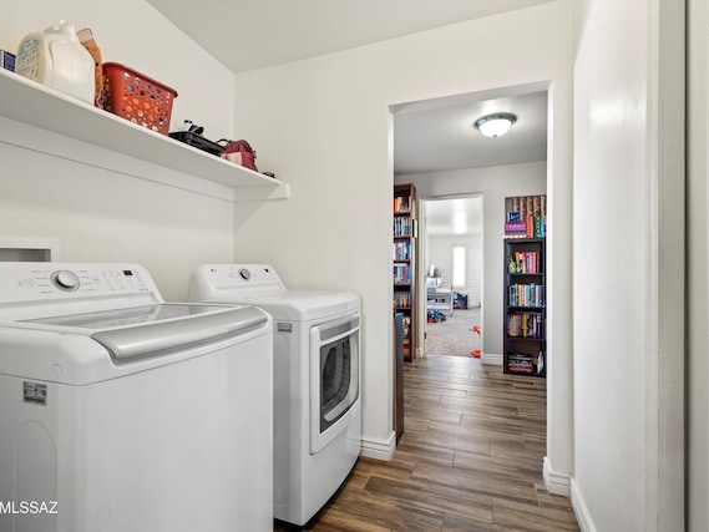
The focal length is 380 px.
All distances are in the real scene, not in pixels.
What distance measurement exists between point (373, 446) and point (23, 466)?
5.58ft

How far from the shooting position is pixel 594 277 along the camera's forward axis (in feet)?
4.74

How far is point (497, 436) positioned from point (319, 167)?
6.68 ft

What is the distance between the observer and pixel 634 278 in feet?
3.46

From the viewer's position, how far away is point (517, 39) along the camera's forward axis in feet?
6.29

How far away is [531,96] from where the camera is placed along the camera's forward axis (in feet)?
9.03

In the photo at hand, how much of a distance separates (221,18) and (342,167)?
98 cm

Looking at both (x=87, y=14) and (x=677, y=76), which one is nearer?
(x=677, y=76)

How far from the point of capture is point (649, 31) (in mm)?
958

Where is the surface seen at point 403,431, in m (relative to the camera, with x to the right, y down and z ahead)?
(0.31, 1.08, 2.47)

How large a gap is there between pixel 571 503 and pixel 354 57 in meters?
2.56

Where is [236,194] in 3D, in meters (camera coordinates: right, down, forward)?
(-0.78, -0.46, 2.47)

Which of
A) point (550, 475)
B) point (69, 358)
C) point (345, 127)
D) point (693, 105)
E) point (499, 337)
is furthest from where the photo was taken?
point (499, 337)

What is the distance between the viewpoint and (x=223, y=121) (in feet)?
7.95

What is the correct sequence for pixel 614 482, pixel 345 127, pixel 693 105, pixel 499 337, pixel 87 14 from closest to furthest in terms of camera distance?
pixel 693 105 < pixel 614 482 < pixel 87 14 < pixel 345 127 < pixel 499 337

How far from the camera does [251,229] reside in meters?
2.44

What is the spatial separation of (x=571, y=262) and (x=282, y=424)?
1.52 m

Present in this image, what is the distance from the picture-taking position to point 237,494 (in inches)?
44.0

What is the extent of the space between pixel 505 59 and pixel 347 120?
88 cm

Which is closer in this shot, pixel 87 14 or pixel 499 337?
pixel 87 14

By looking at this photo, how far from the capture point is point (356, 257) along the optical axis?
219 centimetres

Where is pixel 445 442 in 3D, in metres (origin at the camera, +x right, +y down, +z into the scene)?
(0.56, 1.09, 2.36)

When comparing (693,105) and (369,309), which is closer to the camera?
(693,105)
